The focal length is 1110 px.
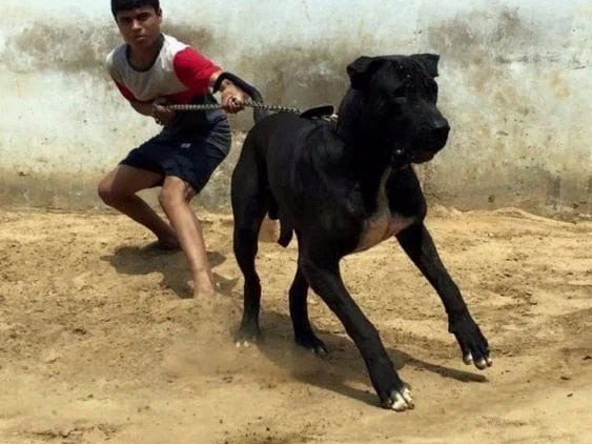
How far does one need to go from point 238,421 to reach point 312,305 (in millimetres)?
1584

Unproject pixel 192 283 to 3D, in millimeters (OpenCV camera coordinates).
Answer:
(-552, 330, 5930)

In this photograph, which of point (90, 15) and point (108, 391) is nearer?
point (108, 391)

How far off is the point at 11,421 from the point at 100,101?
3.60 metres

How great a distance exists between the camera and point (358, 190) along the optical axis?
176 inches

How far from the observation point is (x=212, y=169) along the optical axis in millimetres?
6145

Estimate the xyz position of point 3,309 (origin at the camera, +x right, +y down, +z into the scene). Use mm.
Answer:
(-1515, 455, 5724)

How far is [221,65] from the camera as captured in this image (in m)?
7.52

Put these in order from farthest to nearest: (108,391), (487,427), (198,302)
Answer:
(198,302) > (108,391) > (487,427)

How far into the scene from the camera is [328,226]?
450 cm

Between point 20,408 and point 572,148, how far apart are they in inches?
170

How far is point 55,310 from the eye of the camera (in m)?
5.70

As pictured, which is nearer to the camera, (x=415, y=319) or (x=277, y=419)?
(x=277, y=419)

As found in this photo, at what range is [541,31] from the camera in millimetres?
7395

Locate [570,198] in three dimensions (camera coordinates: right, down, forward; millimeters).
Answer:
(1847, -159, 7479)

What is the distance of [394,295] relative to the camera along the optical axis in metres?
5.86

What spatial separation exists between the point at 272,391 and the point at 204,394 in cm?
29

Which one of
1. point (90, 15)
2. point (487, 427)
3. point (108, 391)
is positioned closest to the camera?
point (487, 427)

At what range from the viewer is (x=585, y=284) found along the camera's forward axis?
598 centimetres

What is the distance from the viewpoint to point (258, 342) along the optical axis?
521 centimetres

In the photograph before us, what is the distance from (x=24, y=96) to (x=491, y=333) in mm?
3962

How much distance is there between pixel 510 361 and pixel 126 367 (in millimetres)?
1711
